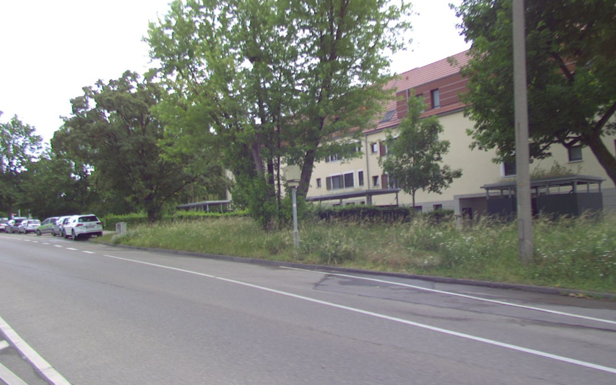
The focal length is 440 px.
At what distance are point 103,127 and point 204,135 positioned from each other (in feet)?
29.4

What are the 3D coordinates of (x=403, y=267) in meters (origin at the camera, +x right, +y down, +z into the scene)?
(2.39, 1.85, 10.99)

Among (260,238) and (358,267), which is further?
(260,238)

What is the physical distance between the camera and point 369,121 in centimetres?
1783

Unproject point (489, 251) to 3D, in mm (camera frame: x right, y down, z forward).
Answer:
(4342, 1377, 10484)

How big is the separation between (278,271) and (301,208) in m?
7.50

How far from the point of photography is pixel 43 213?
70138mm

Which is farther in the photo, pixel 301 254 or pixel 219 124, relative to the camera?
pixel 219 124

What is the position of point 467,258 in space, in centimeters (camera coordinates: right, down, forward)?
(369, 149, 1015)

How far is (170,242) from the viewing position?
18.8 meters

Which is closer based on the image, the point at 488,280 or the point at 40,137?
the point at 488,280

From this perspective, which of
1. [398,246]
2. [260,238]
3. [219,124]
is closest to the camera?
[398,246]

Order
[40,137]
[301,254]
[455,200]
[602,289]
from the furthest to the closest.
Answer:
1. [40,137]
2. [455,200]
3. [301,254]
4. [602,289]

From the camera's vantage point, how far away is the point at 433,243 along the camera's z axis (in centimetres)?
1267

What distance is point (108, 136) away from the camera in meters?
28.0

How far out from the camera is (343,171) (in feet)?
143

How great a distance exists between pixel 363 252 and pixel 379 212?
1466 cm

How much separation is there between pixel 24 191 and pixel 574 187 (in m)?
63.8

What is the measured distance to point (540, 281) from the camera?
843 cm

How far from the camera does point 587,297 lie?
24.8 ft

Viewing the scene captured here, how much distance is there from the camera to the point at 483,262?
9.79 m

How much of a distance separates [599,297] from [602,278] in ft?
2.11

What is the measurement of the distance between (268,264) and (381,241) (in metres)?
4.63
